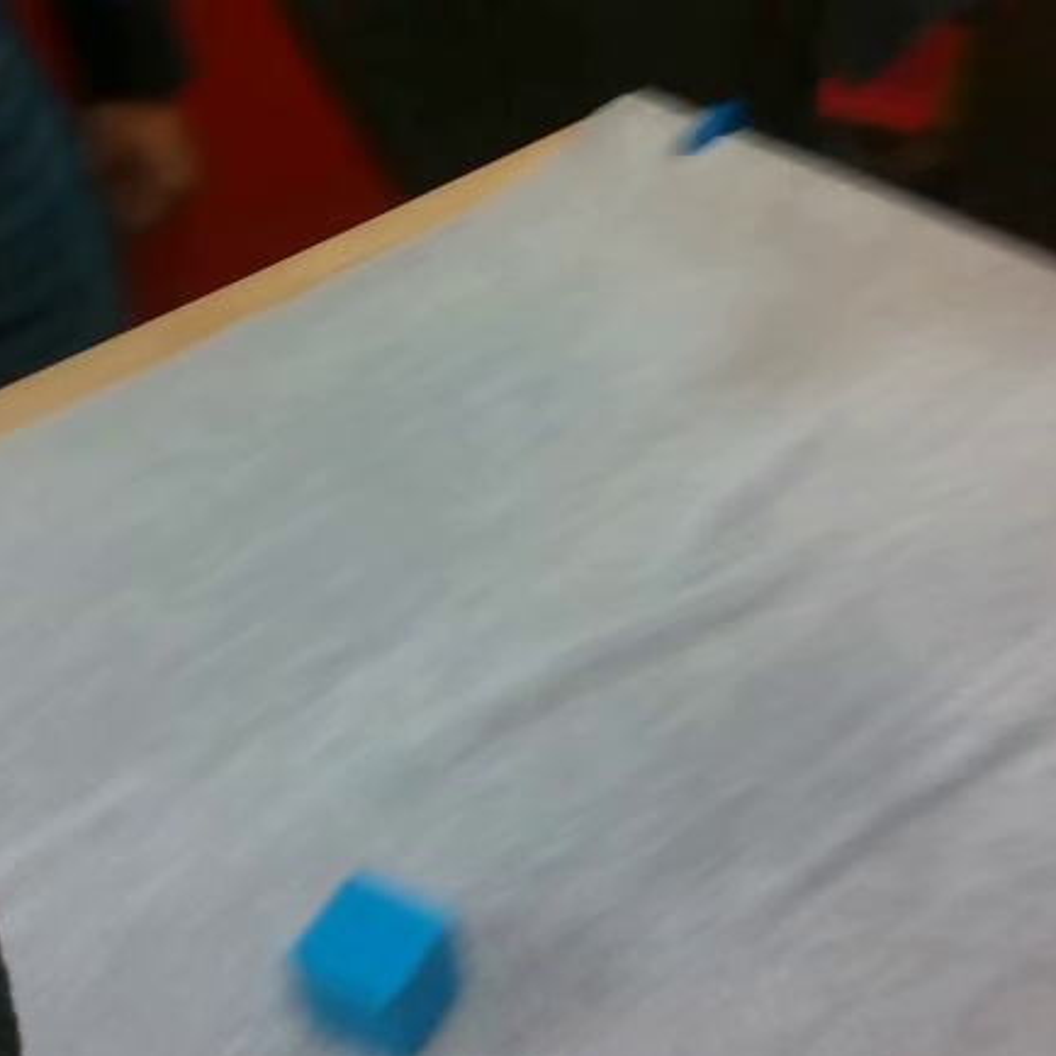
The distance between the lens and the blue cube is forty-three centimetres.
To fit around the blue cube, the fingers should spread five centimetres.
